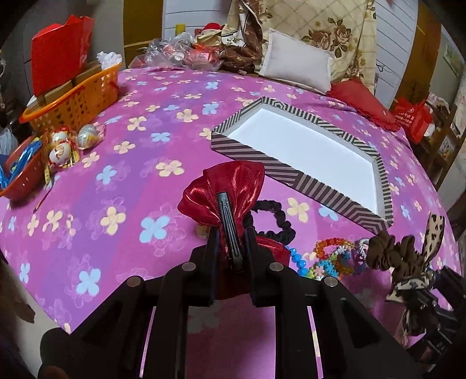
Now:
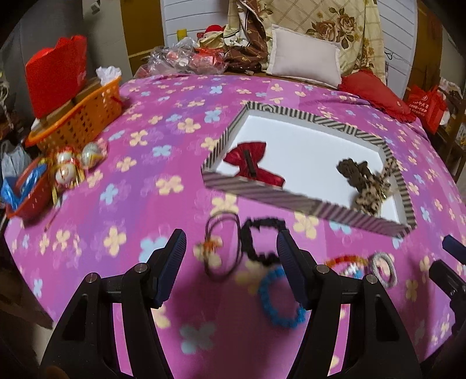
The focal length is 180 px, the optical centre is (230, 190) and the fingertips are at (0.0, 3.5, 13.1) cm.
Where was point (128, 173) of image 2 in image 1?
[127, 155]
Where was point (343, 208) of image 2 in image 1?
[335, 191]
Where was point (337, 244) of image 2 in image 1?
[326, 228]
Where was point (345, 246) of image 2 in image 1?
[334, 230]
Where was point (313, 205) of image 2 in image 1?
[310, 184]
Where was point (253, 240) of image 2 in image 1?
[253, 220]
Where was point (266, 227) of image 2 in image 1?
[264, 210]
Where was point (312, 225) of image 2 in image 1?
[303, 210]
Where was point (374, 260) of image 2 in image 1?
[361, 244]
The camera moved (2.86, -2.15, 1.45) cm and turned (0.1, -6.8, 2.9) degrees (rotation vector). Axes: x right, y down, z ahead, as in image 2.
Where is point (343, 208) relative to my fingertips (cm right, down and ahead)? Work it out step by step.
Match in image 1: (335, 191)
Lens distortion: too large to triangulate
Estimated depth: about 18.1 cm
Right of the camera: about 13.4 cm
Down from the camera: about 2.1 cm
From the fingertips = (right, down, depth) - fingertips = (13.4, 2.1, 18.1) - (0.0, 3.5, 13.1) = (13.4, -1.4, 5.0) cm
Between the fingers? no
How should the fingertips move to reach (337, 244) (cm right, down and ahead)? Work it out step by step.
Match in image 1: (326, 228)
Lens distortion: too large to triangulate
Estimated depth: about 19.1 cm
Right of the camera: about 13.5 cm
Down from the camera: about 6.7 cm
From the fingertips = (right, down, depth) - fingertips = (13.5, 6.7, 19.1) - (0.0, 3.5, 13.1) = (13.5, 3.2, 6.0) cm
Between the fingers? no
